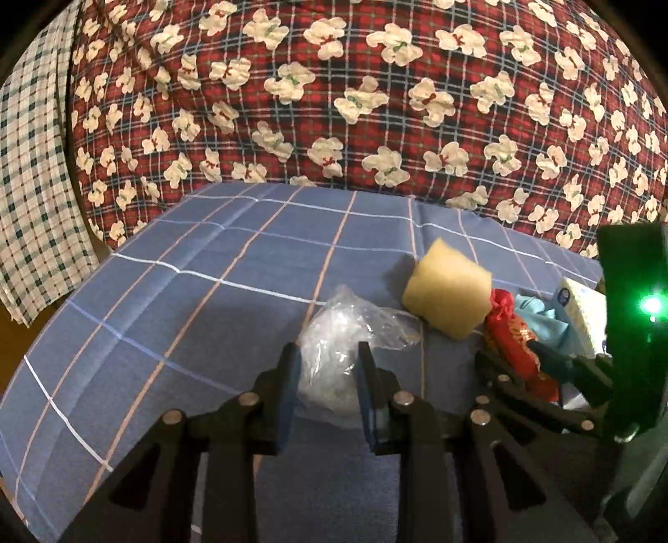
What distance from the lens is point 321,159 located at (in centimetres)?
37.8

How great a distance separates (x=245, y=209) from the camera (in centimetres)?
33.8

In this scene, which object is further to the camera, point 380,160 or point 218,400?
point 380,160

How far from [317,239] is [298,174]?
197 mm

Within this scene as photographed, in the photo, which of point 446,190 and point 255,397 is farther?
point 446,190

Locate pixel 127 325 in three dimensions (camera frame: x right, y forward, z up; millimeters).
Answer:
(-171, 168, -34)

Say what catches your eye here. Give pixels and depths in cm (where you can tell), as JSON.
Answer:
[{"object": "blue checked sheet", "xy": [167, 313], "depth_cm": 18.5}, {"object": "yellow sponge", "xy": [446, 287], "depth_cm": 16.7}, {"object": "crumpled clear plastic bag", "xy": [335, 335]}, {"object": "checked cloth", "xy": [29, 188]}]

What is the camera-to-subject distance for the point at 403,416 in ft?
0.231

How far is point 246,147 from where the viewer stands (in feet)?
1.278

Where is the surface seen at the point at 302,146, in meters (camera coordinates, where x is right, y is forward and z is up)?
(-0.039, 0.367, 0.223)

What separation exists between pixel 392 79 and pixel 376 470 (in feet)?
1.369

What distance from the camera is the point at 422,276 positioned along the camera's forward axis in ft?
0.571

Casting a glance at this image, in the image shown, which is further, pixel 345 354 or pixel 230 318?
pixel 230 318

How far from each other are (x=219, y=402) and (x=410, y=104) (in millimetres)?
405

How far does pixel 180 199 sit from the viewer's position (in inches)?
18.82

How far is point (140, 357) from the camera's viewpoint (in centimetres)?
14.8

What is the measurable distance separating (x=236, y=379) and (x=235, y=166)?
412 millimetres

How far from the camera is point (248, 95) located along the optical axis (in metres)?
0.305
